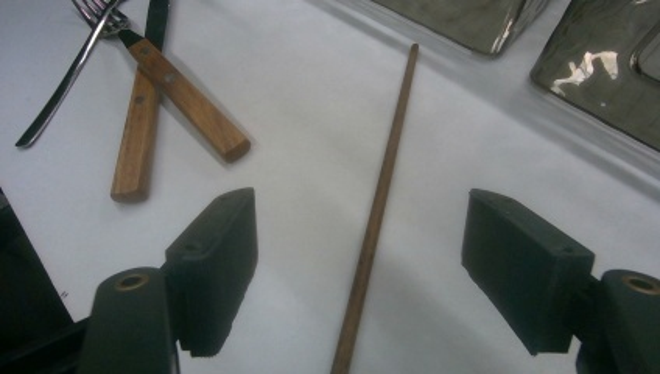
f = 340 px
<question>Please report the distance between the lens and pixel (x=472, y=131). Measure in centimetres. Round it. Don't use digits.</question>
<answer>eighteen centimetres</answer>
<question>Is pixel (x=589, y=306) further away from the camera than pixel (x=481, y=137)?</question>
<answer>nope</answer>
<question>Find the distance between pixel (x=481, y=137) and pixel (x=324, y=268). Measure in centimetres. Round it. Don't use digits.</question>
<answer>ten centimetres</answer>
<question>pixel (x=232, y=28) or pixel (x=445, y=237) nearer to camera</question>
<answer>pixel (x=445, y=237)</answer>
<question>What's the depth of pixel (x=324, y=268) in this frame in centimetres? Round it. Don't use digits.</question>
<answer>fifteen centimetres</answer>
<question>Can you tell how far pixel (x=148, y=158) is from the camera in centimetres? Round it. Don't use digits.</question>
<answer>eighteen centimetres</answer>
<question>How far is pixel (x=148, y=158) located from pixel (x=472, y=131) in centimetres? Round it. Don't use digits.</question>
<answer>seventeen centimetres</answer>
